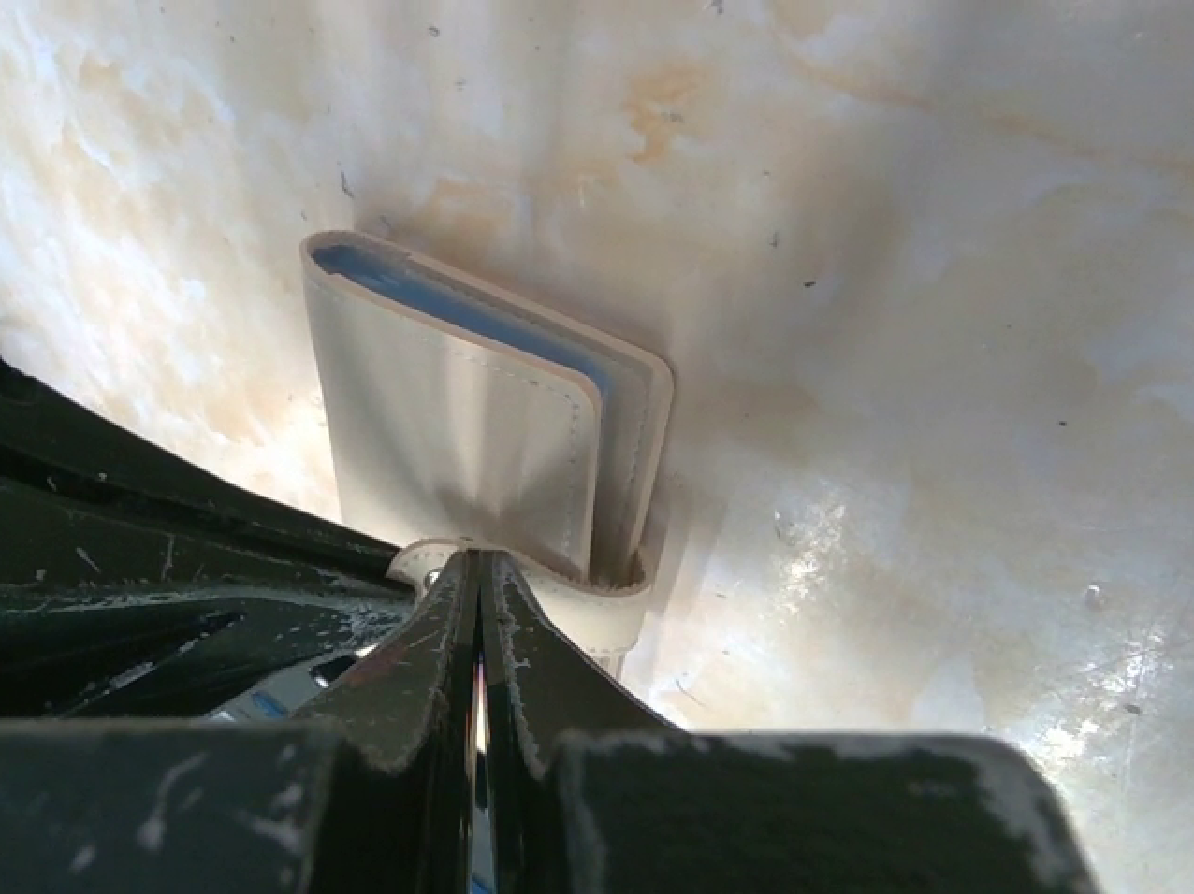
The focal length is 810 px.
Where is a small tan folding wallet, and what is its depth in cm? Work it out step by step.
Position in the image: (495, 403)
Endpoints: (412, 578), (527, 299)
Size in pixels = sqrt((527 - 412)**2 + (578 - 299)**2) = 302 px
Physical size ~ 5.5 cm
Distance from the camera = focal length * physical size / size in pixels = 810 * 5.5 / 302 = 14.8 cm
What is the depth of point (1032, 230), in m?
0.089
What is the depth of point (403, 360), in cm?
14.4
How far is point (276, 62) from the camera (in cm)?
15.4
